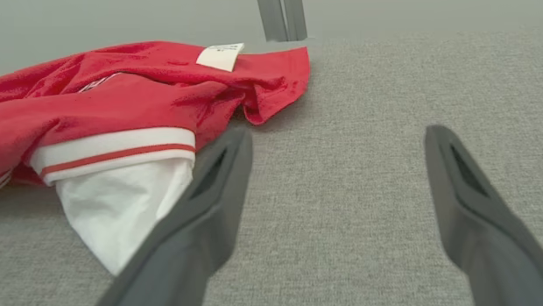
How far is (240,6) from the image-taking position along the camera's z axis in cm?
72.5

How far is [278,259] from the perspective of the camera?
0.720 ft

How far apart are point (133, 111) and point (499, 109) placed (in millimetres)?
230

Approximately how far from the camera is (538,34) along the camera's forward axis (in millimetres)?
363

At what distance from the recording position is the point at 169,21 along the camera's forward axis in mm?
768

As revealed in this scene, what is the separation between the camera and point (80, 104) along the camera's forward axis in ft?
0.789

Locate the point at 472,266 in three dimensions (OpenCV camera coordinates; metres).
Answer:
(0.037, 0.021, 0.078)

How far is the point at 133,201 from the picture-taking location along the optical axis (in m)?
0.227

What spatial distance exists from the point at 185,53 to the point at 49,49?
2.095 feet

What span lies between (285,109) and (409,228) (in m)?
0.136

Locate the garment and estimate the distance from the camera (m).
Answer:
(112, 117), 0.232 m

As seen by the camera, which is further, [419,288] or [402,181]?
[402,181]

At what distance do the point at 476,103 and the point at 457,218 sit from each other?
23.6 cm

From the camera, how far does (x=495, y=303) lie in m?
0.068

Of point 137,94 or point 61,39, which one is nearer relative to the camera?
point 137,94

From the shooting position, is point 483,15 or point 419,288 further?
point 483,15

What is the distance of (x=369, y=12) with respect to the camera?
687mm

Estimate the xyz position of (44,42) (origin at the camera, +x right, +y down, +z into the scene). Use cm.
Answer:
(-42.8, -21.0, 84.5)
